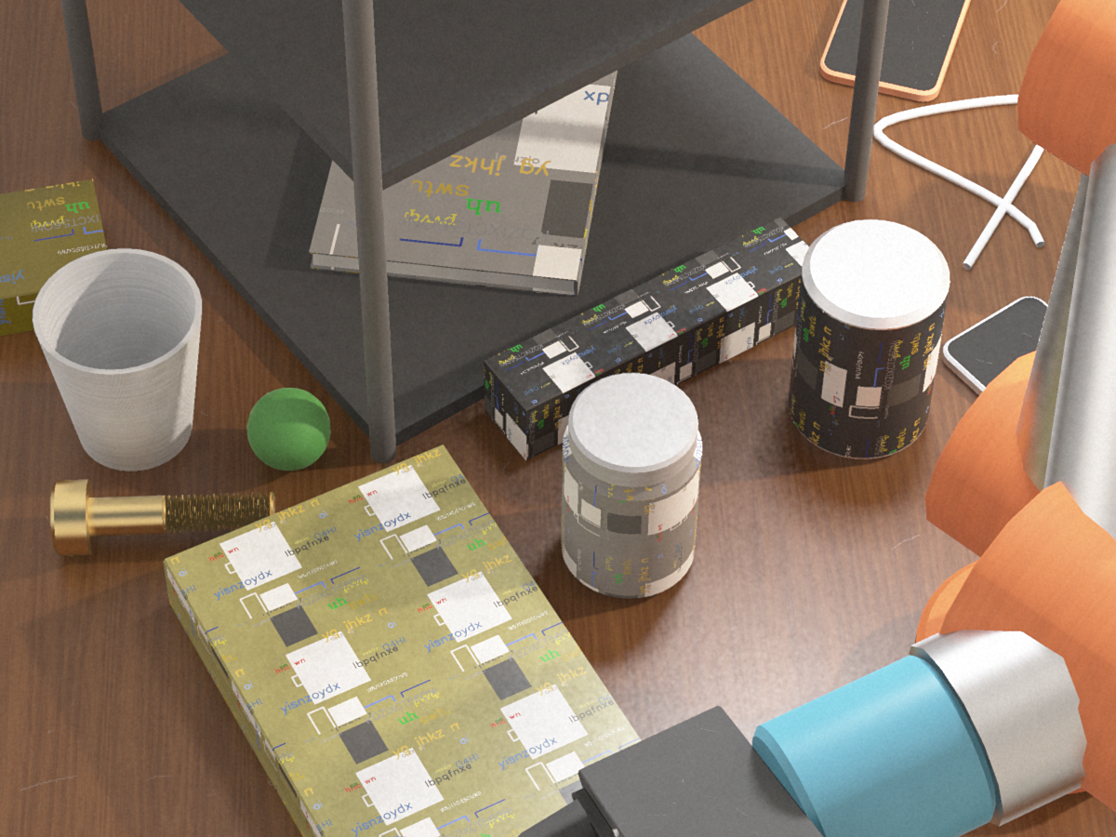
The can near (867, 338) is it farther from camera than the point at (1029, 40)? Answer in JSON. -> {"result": false}
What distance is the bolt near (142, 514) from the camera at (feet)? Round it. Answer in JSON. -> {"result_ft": 5}
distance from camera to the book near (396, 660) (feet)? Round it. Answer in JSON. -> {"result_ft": 5}
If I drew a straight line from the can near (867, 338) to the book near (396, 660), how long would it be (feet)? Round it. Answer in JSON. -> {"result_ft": 1}
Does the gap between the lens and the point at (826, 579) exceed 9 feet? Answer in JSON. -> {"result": false}
